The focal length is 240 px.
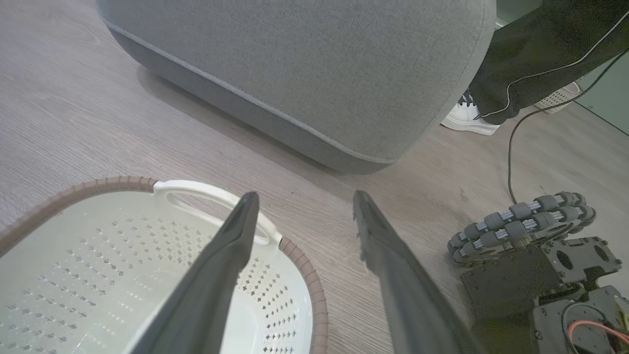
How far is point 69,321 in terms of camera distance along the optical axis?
207 millimetres

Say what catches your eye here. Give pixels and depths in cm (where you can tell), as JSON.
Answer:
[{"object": "white shoe", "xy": [469, 122], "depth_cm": 72.4}, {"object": "pale bin", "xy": [557, 98]}]

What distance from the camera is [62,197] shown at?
0.17m

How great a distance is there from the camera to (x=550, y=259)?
0.27 m

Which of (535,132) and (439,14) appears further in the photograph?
(535,132)

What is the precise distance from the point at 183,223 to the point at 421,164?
1.726 feet

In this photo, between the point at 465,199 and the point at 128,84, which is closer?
the point at 128,84

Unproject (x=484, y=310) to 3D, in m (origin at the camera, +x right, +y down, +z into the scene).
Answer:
(0.245, 0.199, 0.329)

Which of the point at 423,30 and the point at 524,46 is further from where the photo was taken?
the point at 524,46

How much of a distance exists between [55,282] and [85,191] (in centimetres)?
8.7

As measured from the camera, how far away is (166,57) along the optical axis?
35.4 centimetres

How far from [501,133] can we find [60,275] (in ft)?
3.64

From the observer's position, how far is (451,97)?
0.927ft

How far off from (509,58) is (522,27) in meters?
0.08

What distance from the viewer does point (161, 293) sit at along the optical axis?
26.7 centimetres

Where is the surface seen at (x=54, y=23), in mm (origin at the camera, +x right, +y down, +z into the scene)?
(-582, -333, 505)

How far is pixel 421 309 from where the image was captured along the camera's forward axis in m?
0.06

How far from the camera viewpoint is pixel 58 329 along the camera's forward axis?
19.9 cm
